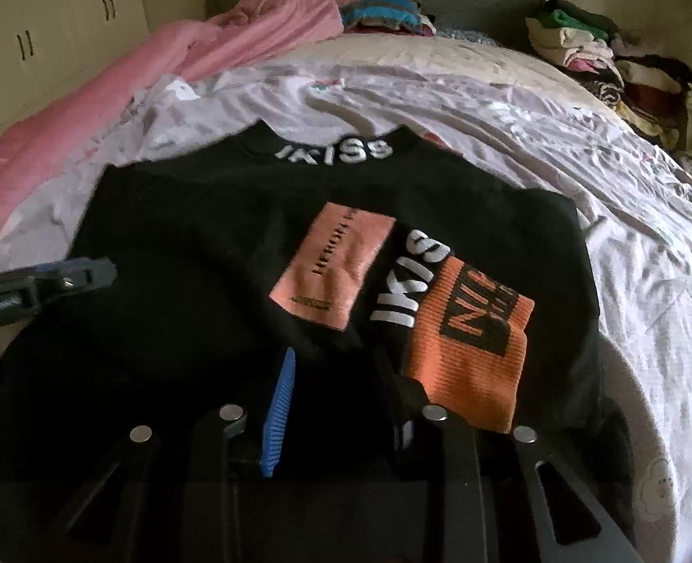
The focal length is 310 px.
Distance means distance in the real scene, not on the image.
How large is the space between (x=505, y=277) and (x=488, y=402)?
0.226 feet

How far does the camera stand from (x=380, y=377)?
9.6cm

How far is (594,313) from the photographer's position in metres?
0.12

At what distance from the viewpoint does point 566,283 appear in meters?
0.13

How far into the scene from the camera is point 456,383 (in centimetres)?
10.6

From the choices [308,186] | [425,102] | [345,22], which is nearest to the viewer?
[308,186]

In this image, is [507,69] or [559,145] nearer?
[559,145]

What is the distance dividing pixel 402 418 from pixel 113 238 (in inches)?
8.05

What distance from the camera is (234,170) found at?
208 mm

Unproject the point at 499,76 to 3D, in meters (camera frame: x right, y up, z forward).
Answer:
(0.394, 0.515, 0.569)

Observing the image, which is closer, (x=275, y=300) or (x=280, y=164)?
(x=275, y=300)

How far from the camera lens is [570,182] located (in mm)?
216

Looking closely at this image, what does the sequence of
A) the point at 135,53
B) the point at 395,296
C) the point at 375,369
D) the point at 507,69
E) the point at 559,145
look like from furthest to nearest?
the point at 507,69 → the point at 135,53 → the point at 559,145 → the point at 395,296 → the point at 375,369

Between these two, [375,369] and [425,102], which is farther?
[425,102]

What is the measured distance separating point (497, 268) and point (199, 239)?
161mm

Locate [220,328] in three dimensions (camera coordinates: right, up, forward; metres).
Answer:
(-0.056, -0.021, 0.126)

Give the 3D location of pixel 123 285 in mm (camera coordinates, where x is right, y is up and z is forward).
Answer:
(-123, -3, 137)

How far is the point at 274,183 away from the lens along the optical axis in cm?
19.6

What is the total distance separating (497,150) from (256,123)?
23.4 centimetres

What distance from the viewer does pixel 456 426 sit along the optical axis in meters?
0.07

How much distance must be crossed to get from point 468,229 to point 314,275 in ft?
0.30

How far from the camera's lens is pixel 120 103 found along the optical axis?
40.4 centimetres

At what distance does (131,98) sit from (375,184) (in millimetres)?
601
